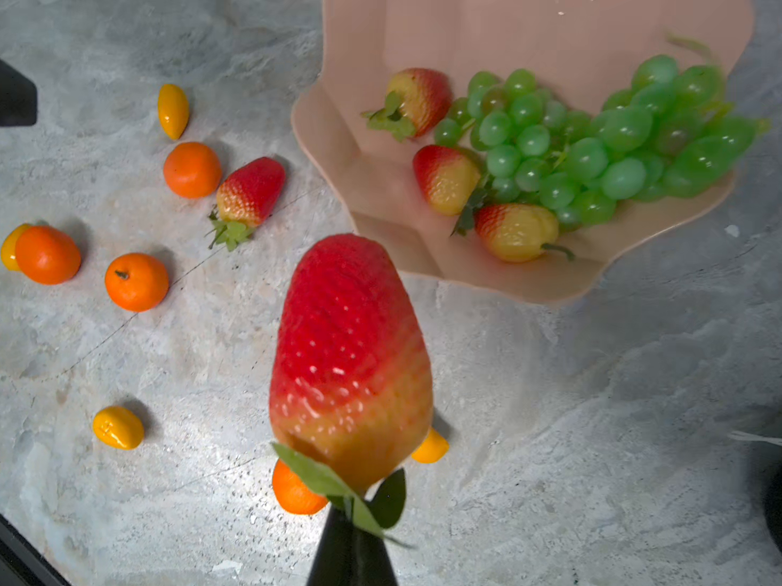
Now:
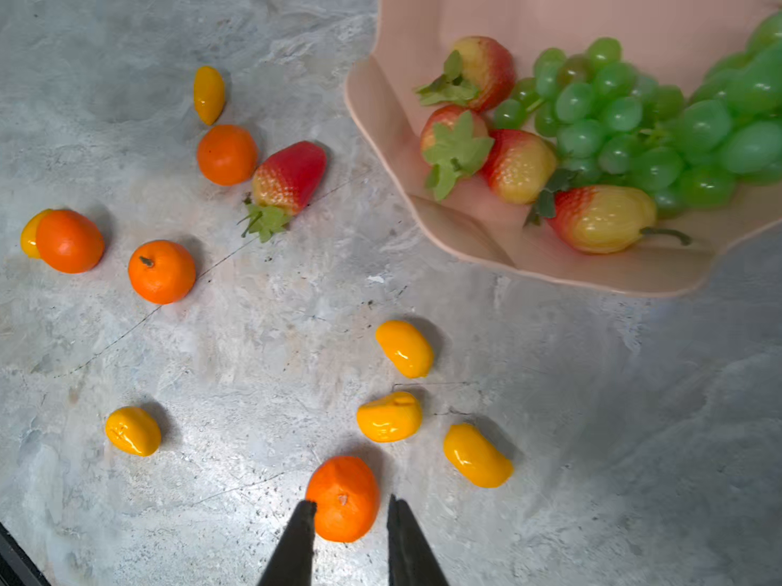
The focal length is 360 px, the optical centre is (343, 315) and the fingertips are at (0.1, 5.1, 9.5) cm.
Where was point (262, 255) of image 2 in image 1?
[229, 263]
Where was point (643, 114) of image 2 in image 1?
[551, 140]
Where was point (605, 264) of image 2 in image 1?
[516, 272]
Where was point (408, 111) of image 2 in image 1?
[355, 132]
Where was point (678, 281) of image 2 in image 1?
[570, 288]
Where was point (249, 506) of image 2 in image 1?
[225, 488]
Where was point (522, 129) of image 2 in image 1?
[458, 145]
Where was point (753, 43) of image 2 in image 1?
[635, 82]
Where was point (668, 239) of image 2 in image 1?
[561, 254]
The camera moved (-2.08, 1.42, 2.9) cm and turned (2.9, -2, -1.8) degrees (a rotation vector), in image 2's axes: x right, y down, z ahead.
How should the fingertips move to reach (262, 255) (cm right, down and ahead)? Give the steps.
In image 1: (229, 263)
Lens distortion: small
With the camera's turn undone = (229, 263) rotated by (-2.9, 2, 1.8) degrees = (245, 279)
Disparity in y = 279 - 255 = 24 px
Pixels from centre = 279 - 315 = -36 px
Depth = (focal length × move down - pixels from centre × move ahead) / disparity = (360 × 1.42 - (-36) × 2.9) / 24 = (511.2 - (-104.4)) / 24 = 615.6 / 24 = 25.7 cm
Right of the camera ≈ -5.7 cm
Down from the camera ≈ -4.0 cm
From the fingertips = (right, down, depth) - fingertips = (-5.7, -4.0, 25.7) - (0.1, 5.1, 9.5) = (-5.8, -9.1, 16.2) cm
If I closed now, would that point be between the fingertips? no
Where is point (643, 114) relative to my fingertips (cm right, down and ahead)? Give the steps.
In image 1: (551, 140)
Lens distortion: small
With the camera's turn undone = (551, 140) rotated by (-2.9, 2, 1.8) degrees = (568, 165)
Disparity in x = 568 - 643 = -75 px
Pixels from centre = 568 - 343 = 225 px
Depth = (focal length × move right - pixels from centre × move ahead) / disparity = (360 × (-2.08) - 225 × 2.9) / (-75) = (-748.8 - 652.5) / (-75) = -1401.3 / (-75) = 18.7 cm
Right of the camera ≈ 15.6 cm
Down from the camera ≈ -9.8 cm
From the fingertips = (right, down, depth) - fingertips = (15.6, -9.8, 18.7) - (0.1, 5.1, 9.5) = (15.5, -14.9, 9.2) cm
If I closed now, would that point be between the fingertips? no
